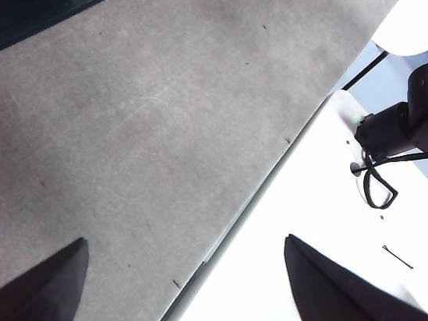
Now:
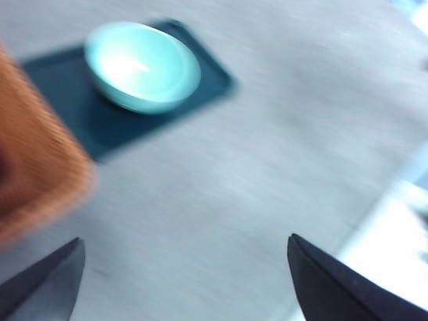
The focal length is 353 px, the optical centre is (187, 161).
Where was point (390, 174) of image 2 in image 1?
[327, 82]
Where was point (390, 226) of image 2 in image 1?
[323, 137]
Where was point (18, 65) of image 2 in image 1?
out of view
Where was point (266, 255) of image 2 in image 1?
[197, 177]
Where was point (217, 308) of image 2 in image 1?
[141, 241]
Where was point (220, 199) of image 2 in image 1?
[143, 115]
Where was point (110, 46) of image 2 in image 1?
out of view
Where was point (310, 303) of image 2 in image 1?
on the gripper
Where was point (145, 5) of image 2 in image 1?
out of view
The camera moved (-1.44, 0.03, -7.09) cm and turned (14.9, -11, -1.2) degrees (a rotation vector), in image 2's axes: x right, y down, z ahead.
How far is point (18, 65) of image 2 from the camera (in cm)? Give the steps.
In image 1: out of view, so can't triangulate
Depth ≈ 42.7 cm
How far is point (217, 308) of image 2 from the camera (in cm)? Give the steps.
In image 1: (141, 241)
Lens distortion: small
Corrected for the turn = (141, 241) rotated by (-14.9, 11, 1.2) degrees = (205, 345)
Disparity in y = 345 − 308 = 37 px
Pixels from centre = 345 − 161 = 184 px
Depth = (focal length × move down − pixels from centre × move ahead) ÷ disparity = (353 × 0.03 − 184 × (-7.09)) ÷ 37 = (10.59 − (-1304.56)) ÷ 37 = 1315.15 ÷ 37 = 35.5 cm
